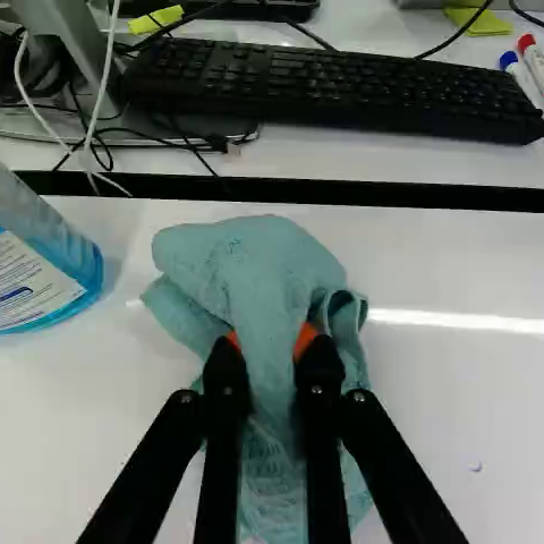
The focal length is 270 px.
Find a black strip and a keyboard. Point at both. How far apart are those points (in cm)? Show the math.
Black strip: at (144, 186), depth ≈ 27.8 cm
Keyboard: at (257, 82), depth ≈ 28.1 cm
Difference in the image plane ≈ 16.0 cm
Depth difference = 28.1 - 27.8 = 0.3 cm
Distance = √(difference in the image plane² + depth difference²) = √(16.0² + 0.3²) = 16.0 cm
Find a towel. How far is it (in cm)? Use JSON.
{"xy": [255, 277], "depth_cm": 12.5}
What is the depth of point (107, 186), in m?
0.28
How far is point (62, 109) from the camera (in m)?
0.29
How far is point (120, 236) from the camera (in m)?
0.25
